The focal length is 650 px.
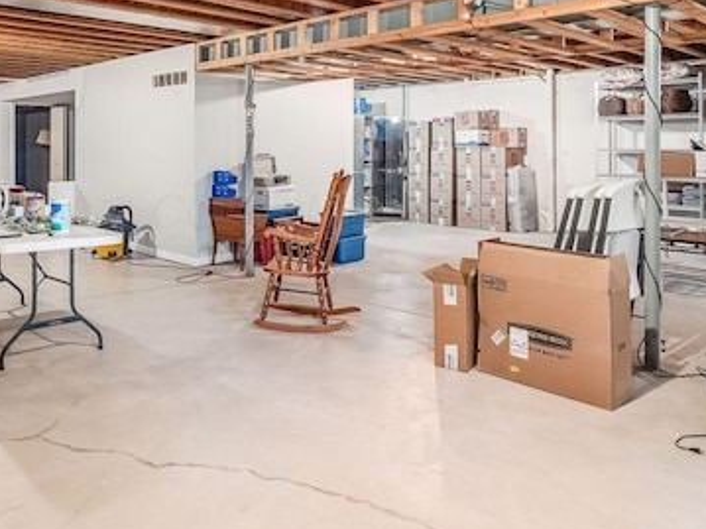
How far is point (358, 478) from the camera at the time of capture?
261 centimetres

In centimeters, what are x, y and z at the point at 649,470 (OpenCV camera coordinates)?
(115, 80, 282)

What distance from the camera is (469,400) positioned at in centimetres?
347

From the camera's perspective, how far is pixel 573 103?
32.2 feet

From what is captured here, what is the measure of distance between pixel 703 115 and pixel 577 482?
714cm

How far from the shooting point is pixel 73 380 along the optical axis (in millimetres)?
3473

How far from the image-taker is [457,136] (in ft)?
33.8

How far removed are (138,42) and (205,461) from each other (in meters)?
5.48

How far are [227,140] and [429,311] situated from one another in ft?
10.9

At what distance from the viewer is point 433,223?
1092 cm

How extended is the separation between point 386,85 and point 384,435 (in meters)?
9.71

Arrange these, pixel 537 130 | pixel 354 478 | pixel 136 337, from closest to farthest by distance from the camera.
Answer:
pixel 354 478 < pixel 136 337 < pixel 537 130

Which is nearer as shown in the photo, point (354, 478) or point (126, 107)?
point (354, 478)

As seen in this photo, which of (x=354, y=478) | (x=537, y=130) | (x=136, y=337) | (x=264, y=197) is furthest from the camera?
(x=537, y=130)

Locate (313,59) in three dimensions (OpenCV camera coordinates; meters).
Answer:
(-0.41, -2.08, 6.50)

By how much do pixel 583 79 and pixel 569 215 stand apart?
20.0ft

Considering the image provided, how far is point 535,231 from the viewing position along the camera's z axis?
400 inches

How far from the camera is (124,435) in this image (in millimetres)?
2853

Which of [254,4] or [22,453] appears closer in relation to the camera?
[22,453]

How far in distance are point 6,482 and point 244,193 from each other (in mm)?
4532

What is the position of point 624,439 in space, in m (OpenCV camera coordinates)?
(1.17, 0.75, 3.10)

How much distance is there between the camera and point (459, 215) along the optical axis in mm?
10596

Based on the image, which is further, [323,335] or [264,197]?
[264,197]
